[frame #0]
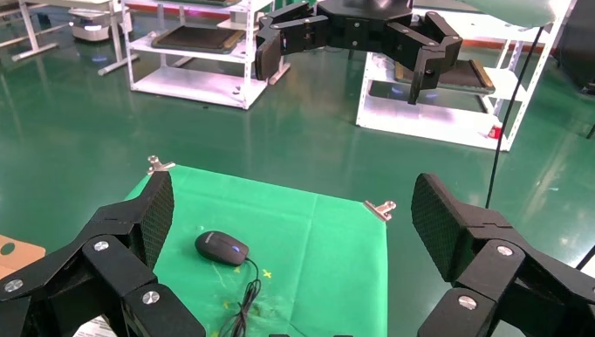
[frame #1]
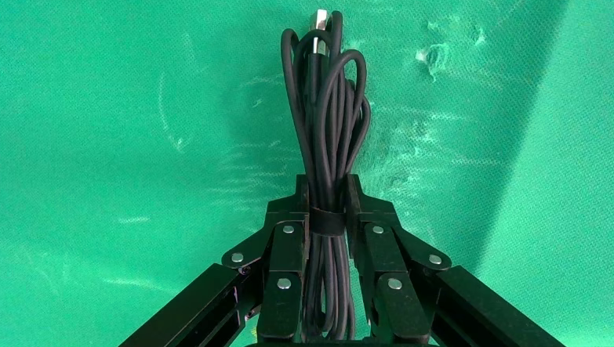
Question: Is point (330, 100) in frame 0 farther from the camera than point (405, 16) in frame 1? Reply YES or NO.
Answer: YES

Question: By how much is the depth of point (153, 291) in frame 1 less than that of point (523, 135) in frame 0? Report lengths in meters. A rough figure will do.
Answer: 2.3

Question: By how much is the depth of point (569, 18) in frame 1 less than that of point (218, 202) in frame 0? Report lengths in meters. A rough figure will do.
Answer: 0.7

